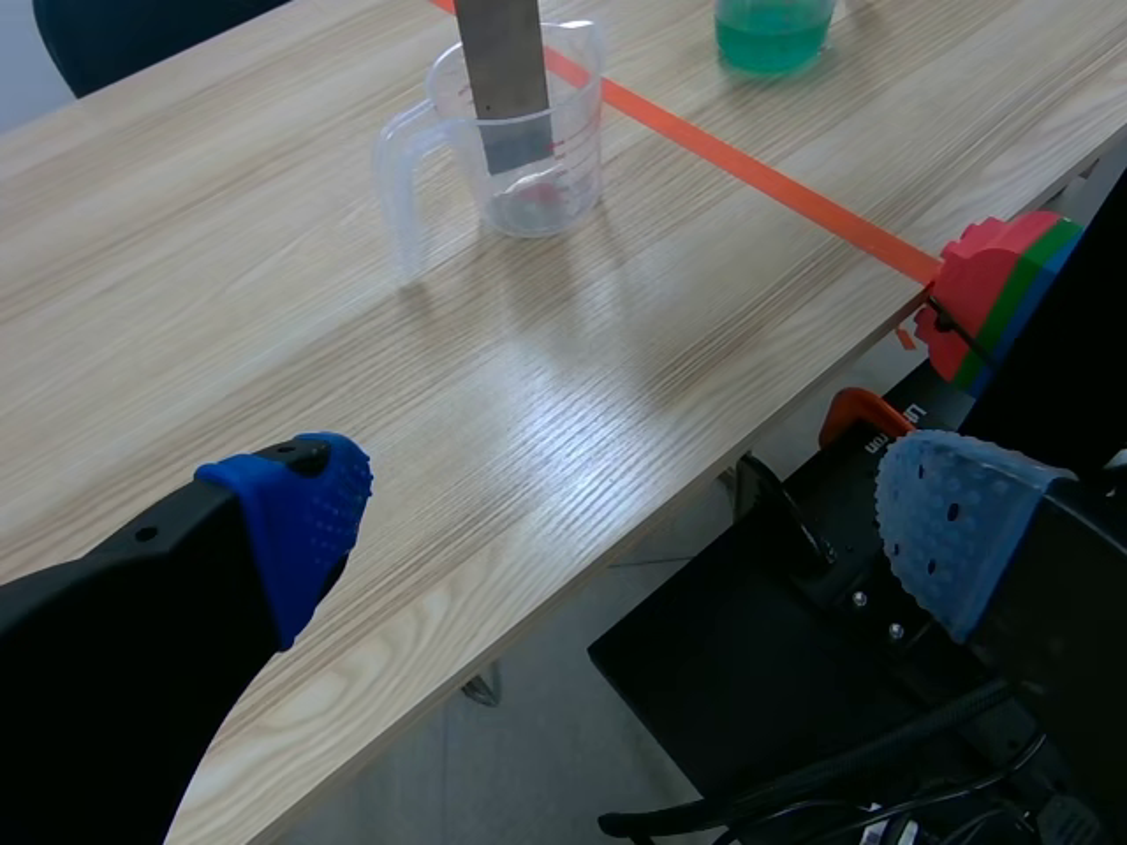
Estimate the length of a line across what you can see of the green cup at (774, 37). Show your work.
Actual size ≈ 7.0 cm
Endpoints: (717, 37), (824, 37)
Apparent size = 824 − 717 = 107 px
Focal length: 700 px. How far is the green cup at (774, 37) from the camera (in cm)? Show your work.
Distance from the camera = focal length × actual size ÷ apparent size = 700 × 7.0 ÷ 107 = 45.8 cm
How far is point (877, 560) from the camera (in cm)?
49.2
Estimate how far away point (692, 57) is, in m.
0.490
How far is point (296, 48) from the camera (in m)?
0.570
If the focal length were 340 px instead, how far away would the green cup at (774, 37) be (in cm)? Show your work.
Distance from the camera = focal length × actual size ÷ apparent size = 340 × 7.0 ÷ 107 = 22.2 cm
